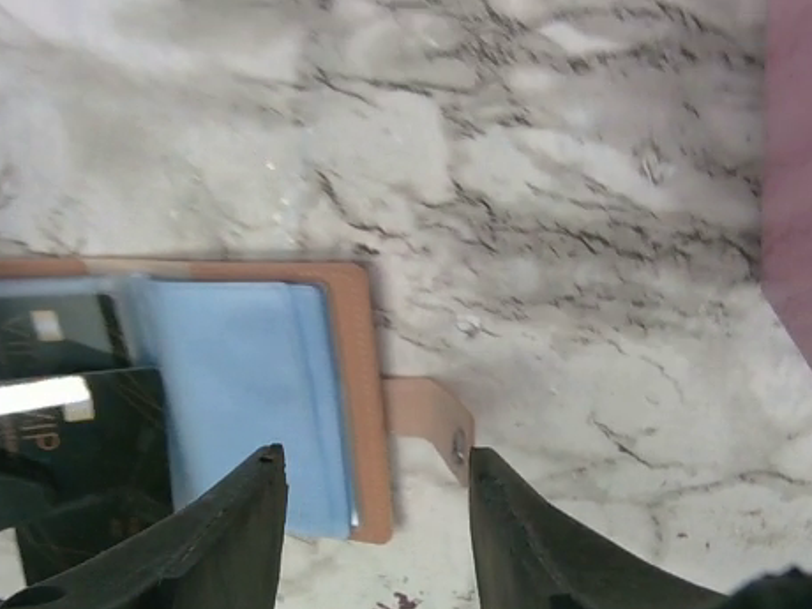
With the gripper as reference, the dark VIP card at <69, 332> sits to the left.
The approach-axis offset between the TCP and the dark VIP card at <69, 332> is 3 inches.
